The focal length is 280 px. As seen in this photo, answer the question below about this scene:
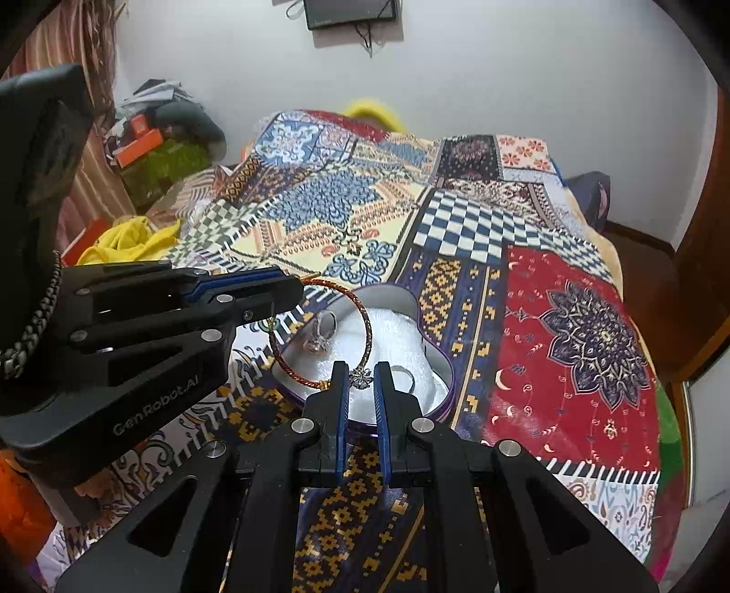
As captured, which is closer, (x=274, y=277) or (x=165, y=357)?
(x=165, y=357)

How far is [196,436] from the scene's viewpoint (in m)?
0.144

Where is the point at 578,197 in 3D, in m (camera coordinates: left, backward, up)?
(-0.989, -0.897, 0.460)

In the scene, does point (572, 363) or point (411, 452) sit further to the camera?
point (572, 363)

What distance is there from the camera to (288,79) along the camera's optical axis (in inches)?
41.17

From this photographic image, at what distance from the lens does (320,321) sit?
0.570 ft

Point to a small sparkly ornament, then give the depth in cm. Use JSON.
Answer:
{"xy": [360, 377], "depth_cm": 14.7}

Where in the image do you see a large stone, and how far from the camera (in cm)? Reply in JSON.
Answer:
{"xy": [319, 335], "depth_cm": 17.0}

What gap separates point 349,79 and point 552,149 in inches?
40.08

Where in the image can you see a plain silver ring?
[405, 376]

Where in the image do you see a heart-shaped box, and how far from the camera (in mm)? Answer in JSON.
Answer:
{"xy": [437, 360], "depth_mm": 144}

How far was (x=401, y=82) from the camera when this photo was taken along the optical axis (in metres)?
0.967

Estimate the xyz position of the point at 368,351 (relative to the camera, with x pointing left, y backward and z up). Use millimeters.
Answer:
(-8, -158, -28)

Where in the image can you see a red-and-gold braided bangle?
(363, 313)

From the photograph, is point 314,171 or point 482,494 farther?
point 314,171

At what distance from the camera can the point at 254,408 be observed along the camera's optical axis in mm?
165

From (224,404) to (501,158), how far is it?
637mm

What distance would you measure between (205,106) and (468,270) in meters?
1.797

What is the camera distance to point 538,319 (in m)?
0.173

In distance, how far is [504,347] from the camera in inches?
6.56

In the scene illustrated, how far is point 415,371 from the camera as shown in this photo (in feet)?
0.492

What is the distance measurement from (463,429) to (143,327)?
0.518 feet
